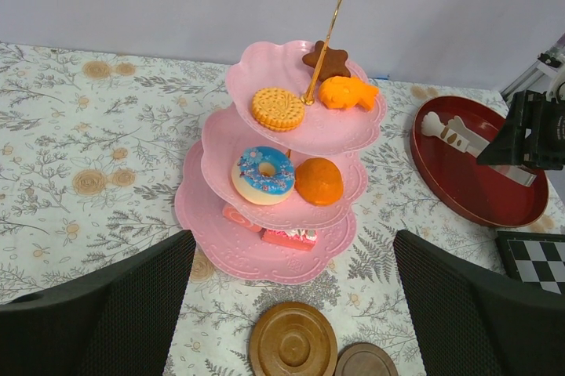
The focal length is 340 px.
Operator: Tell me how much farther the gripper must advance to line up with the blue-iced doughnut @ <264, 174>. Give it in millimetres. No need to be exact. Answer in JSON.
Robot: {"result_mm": 166}
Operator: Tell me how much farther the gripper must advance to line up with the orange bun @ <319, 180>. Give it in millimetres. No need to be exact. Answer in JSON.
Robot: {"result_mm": 175}
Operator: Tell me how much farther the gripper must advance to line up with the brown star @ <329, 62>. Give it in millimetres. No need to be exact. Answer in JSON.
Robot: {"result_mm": 237}
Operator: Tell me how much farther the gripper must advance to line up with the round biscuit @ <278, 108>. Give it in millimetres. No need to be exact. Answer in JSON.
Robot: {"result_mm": 165}
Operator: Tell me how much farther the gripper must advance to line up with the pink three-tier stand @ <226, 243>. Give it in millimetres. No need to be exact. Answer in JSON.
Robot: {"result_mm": 150}
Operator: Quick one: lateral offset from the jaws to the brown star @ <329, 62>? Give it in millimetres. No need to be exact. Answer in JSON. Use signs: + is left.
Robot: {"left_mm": -31}
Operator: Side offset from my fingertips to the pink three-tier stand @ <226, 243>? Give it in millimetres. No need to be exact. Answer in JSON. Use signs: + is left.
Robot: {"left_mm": 95}
